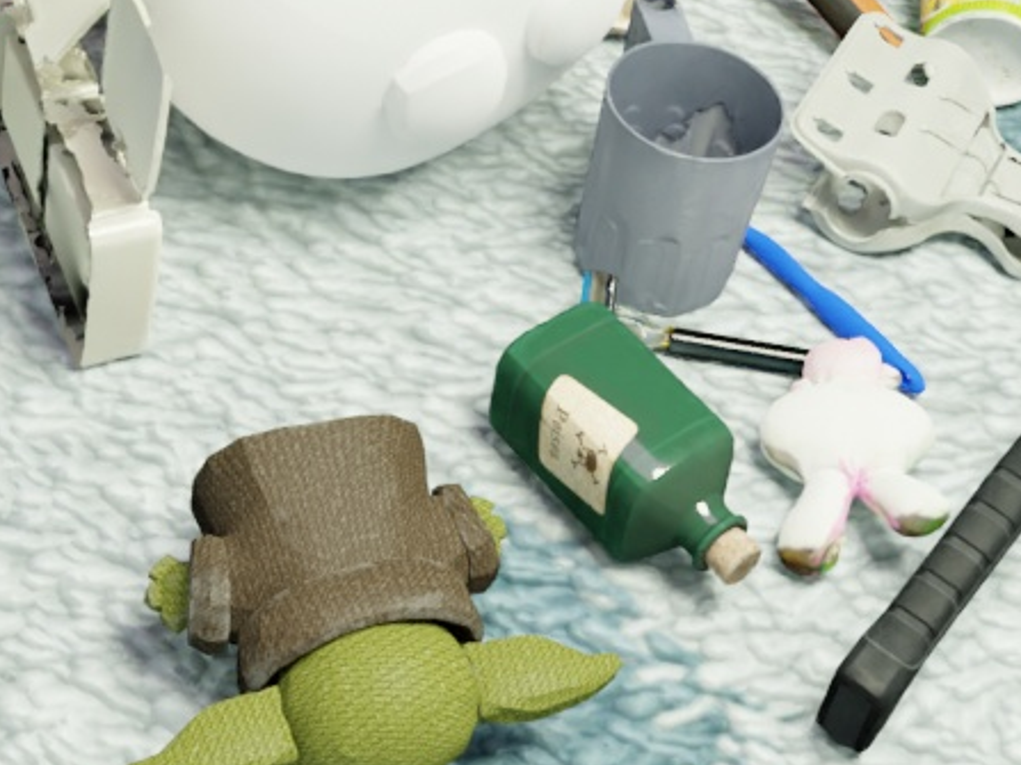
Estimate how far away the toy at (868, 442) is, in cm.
91.4
